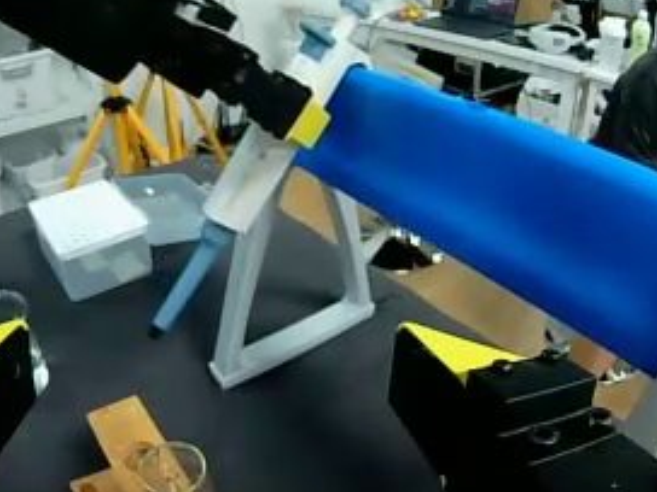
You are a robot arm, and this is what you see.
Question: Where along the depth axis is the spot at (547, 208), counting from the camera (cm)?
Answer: Looks like 20.0 centimetres.

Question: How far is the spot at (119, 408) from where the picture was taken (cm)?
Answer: Around 29.0 centimetres.

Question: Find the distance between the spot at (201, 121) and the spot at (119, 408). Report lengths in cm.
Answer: Around 211.8 centimetres, point to point.

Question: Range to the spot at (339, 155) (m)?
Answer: It's roughly 0.291 metres from the lens.

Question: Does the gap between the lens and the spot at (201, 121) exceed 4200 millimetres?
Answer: No.

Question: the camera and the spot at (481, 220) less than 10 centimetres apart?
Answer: No.

